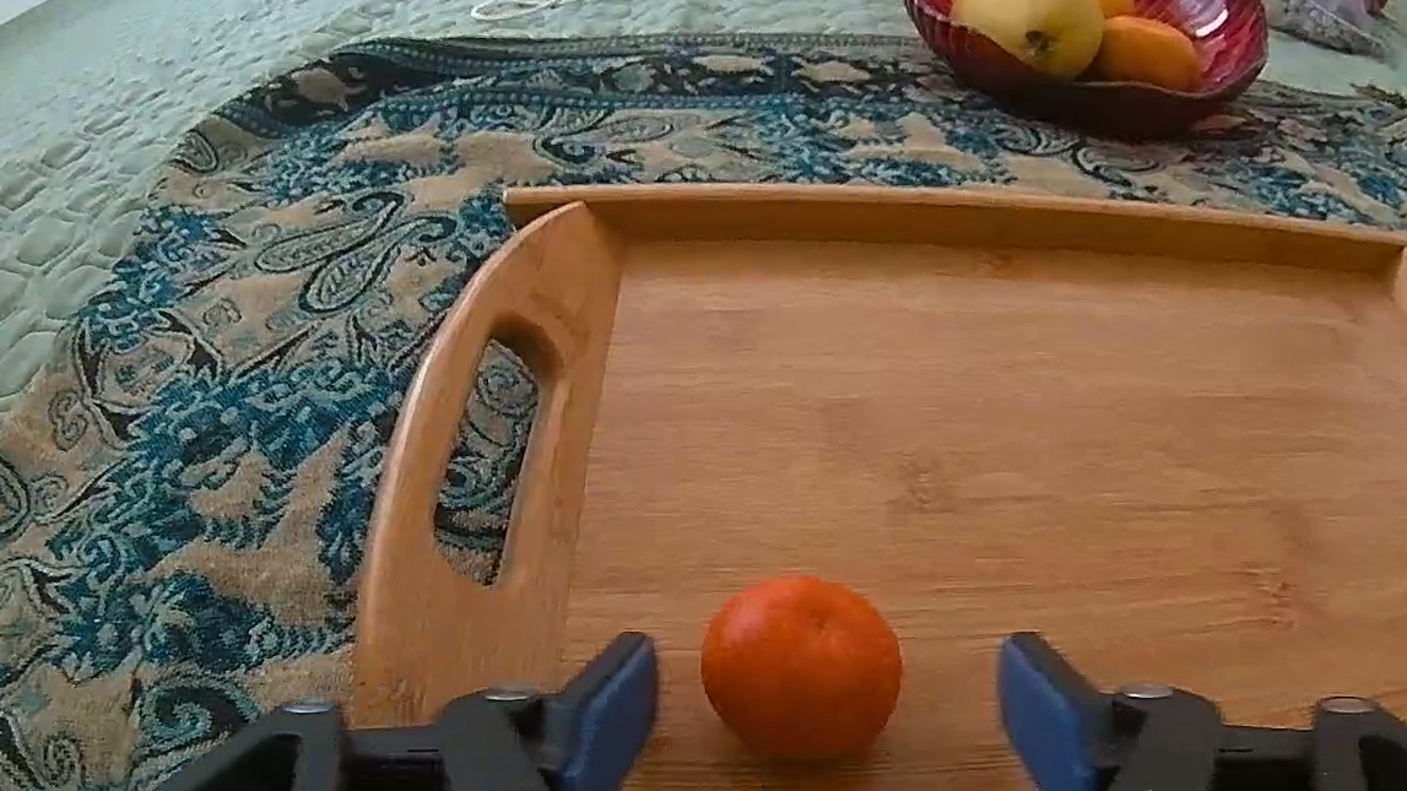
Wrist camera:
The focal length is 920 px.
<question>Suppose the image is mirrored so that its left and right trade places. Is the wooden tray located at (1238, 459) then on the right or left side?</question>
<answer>left</answer>
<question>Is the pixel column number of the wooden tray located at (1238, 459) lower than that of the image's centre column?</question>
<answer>no</answer>
